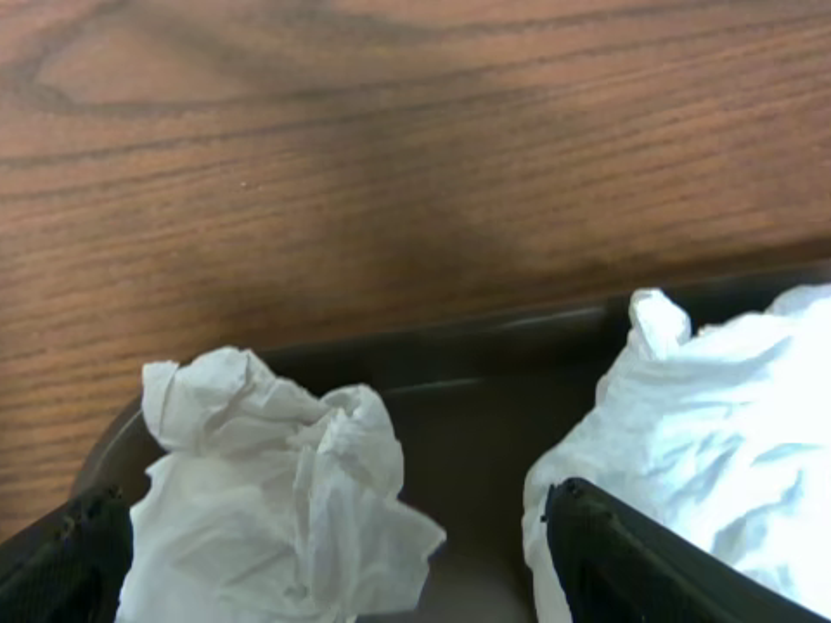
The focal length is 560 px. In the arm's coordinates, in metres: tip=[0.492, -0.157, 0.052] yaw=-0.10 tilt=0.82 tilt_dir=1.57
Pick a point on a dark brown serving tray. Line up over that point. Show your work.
Dark brown serving tray: at (482, 381)
Where the gripper would land: (341, 513)
Error right in the picture ≈ 0.036 m
Error up in the picture ≈ 0.035 m
Picture right, in the arm's axes = (cos(yaw), sin(yaw)) = (cos(-0.10), sin(-0.10)) = (0.995, -0.100)
Picture up, in the arm's axes = (-sin(yaw), cos(yaw)) = (0.100, 0.995)
Move = error right · picture right + error up · picture up = 0.036 · (0.995, -0.100) + 0.035 · (0.100, 0.995) = (0.039, 0.031) m
New position = tip + move = (0.492, -0.157) + (0.039, 0.031) = (0.531, -0.126) m
Distance to move = √(0.039² + 0.031²) = 0.050 m
Lined up before the move (within 0.02 m)? 0.050 ≥ 0.02, so no
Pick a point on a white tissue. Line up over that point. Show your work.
White tissue: at (279, 537)
Where the gripper would land: (341, 513)
Error right in the picture ≈ -0.014 m
Error up in the picture ≈ -0.005 m
Picture right, in the arm's axes = (cos(yaw), sin(yaw)) = (cos(-0.10), sin(-0.10)) = (0.995, -0.100)
Picture up, in the arm's axes = (-sin(yaw), cos(yaw)) = (0.100, 0.995)
Move = error right · picture right + error up · picture up = -0.014 · (0.995, -0.100) + (-0.005) · (0.100, 0.995) = (-0.014, -0.004) m
New position = tip + move = (0.492, -0.157) + (-0.014, -0.004) = (0.478, -0.161) m
Distance to move = √((-0.014)² + (-0.004)²) = 0.015 m
Lined up before the move (within 0.02 m)? 0.015 < 0.02, so yes
